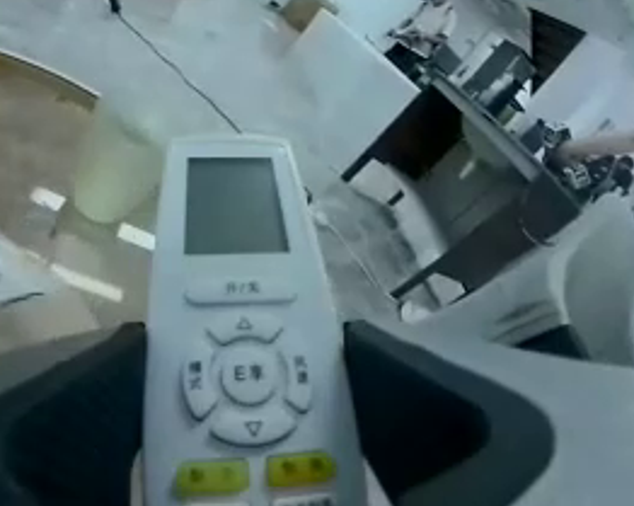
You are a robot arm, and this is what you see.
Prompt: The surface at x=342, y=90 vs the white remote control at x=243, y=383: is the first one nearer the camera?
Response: no

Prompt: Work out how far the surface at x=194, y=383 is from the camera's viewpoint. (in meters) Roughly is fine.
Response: 0.09 m

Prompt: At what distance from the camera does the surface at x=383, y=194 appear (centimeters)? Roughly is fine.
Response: 230 cm

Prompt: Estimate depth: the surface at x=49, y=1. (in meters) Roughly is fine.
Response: 1.10 m

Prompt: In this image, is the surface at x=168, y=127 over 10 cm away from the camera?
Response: yes

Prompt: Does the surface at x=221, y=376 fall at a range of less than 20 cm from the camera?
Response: yes

